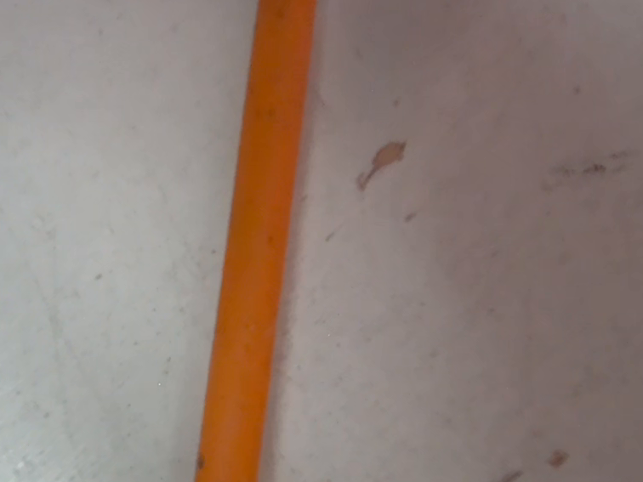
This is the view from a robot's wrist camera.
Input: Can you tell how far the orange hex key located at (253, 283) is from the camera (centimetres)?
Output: 9.4
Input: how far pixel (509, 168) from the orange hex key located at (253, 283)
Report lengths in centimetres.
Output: 5.0
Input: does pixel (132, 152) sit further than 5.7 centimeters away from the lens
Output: Yes
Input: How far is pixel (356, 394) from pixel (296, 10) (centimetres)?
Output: 6.2
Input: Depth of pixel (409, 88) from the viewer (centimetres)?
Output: 11.4
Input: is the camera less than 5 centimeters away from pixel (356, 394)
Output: No
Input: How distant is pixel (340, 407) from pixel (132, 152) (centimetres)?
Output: 5.8
